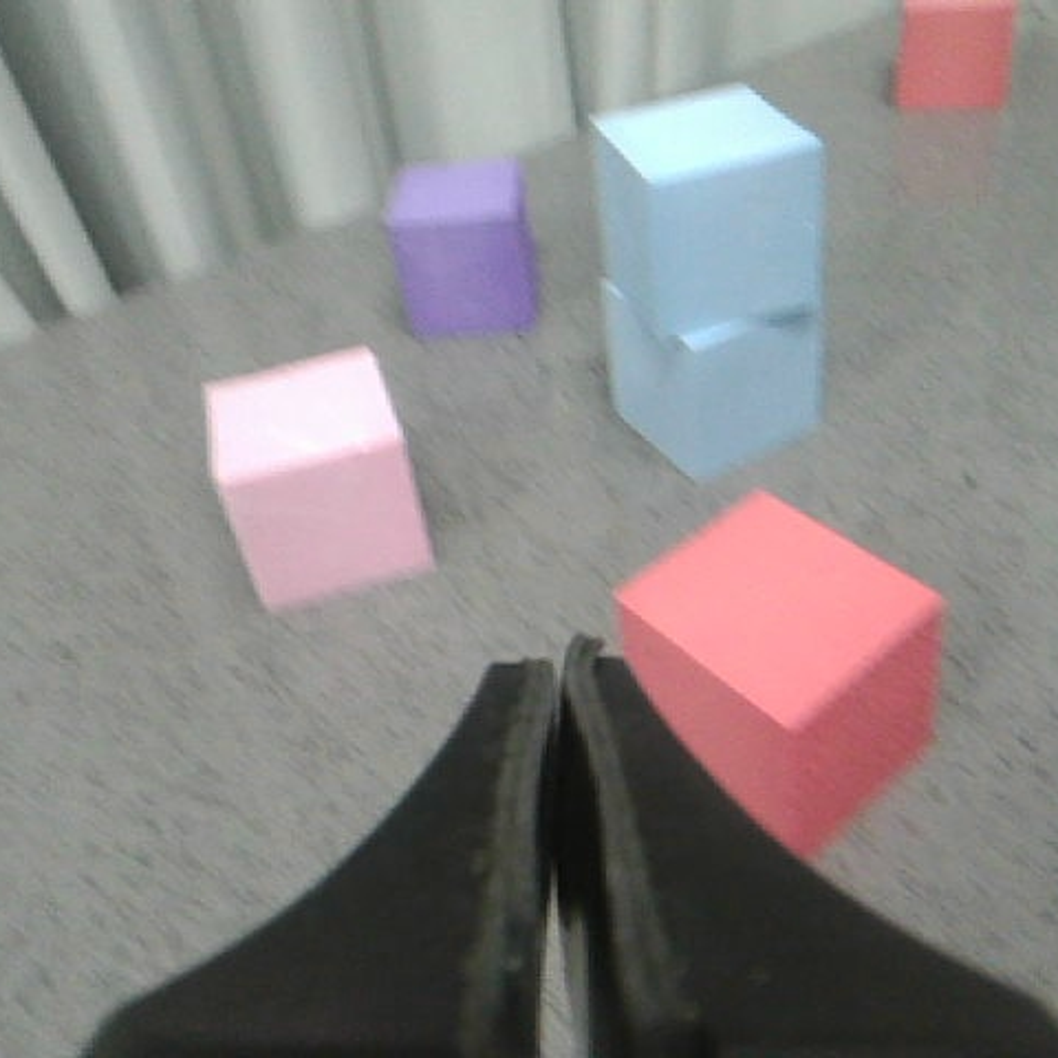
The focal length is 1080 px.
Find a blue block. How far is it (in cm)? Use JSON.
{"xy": [708, 177], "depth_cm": 35.0}
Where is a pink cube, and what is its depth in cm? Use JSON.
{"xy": [311, 468], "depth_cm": 35.7}
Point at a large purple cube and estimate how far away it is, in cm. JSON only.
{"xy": [457, 219], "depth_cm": 48.5}
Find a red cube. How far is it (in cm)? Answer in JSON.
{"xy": [957, 42], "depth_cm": 63.9}
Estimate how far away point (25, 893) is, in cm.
31.1
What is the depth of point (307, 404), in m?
0.381
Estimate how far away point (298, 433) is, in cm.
36.8
